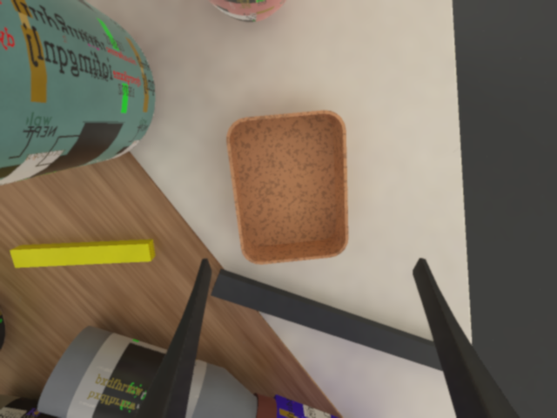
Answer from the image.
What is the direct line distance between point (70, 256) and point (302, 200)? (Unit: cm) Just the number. 14
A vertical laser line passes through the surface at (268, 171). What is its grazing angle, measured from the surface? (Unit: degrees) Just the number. 90
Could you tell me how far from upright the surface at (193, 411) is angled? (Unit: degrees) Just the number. 50
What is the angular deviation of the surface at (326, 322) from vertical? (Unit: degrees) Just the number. 90
